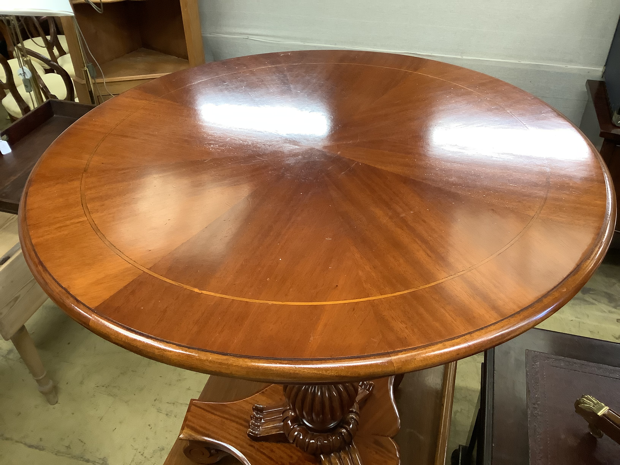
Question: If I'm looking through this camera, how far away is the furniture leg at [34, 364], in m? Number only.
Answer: 2.09

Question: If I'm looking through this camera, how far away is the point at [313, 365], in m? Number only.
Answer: 1.29

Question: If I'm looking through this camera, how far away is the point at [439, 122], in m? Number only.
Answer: 1.75

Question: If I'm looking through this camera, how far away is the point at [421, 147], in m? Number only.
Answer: 1.67

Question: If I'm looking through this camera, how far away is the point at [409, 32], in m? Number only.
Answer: 2.70

